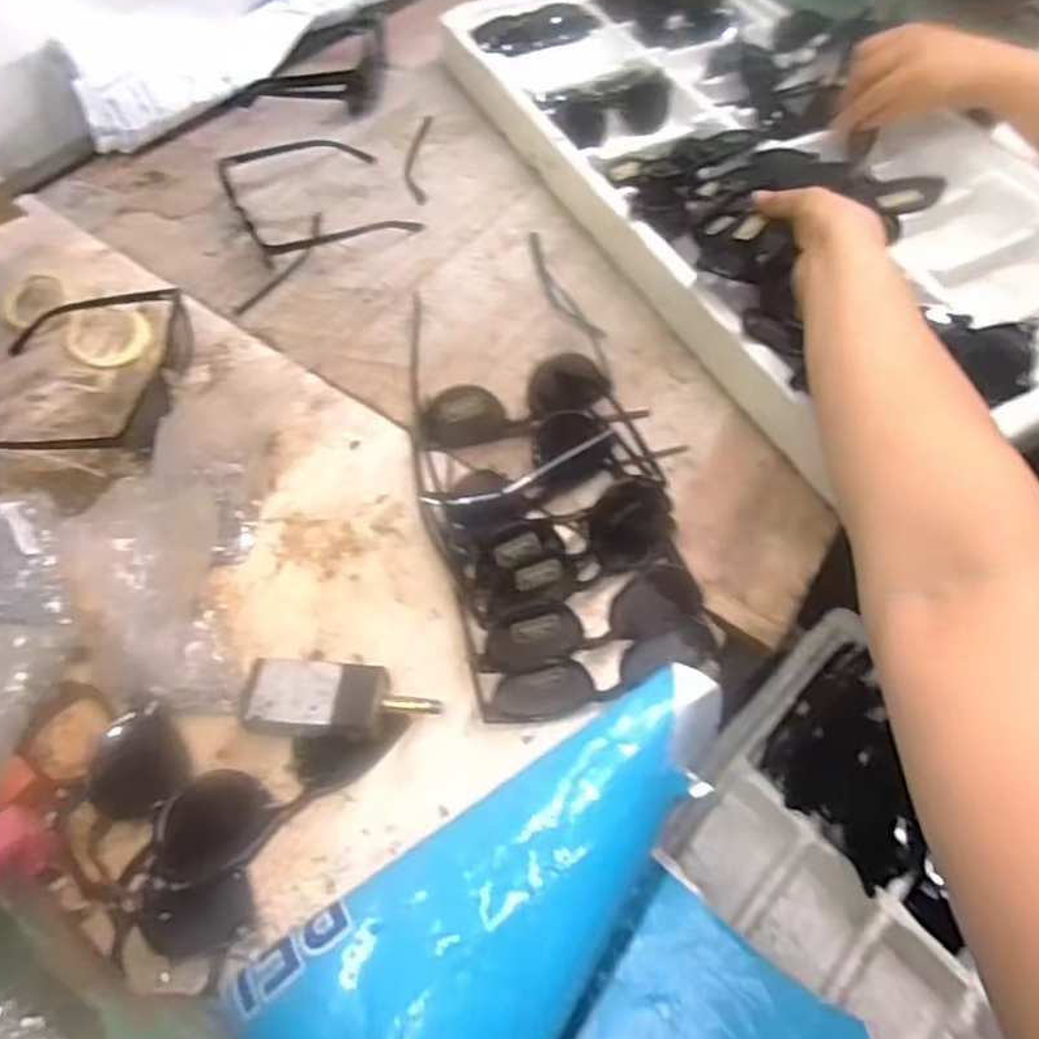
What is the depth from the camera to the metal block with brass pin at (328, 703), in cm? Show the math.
Edges: (241, 696), (442, 706)
True size parallel to the image plane: about 11.3 cm
Size in pixels = sqrt((442 - 241)^2 + (706 - 696)^2) = 201 px
Focal length: about 760 px
Depth = focal length * true size / size in pixels = 760 * 11.3 / 201 = 42.7 cm
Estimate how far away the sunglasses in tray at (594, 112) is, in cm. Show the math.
Edges: (548, 117), (672, 86)
True size parallel to the image plane: about 13.1 cm
Size in pixels = sqrt((672 - 548)^2 + (117 - 86)^2) = 128 px
Depth = focal length * true size / size in pixels = 760 * 13.1 / 128 = 77.8 cm
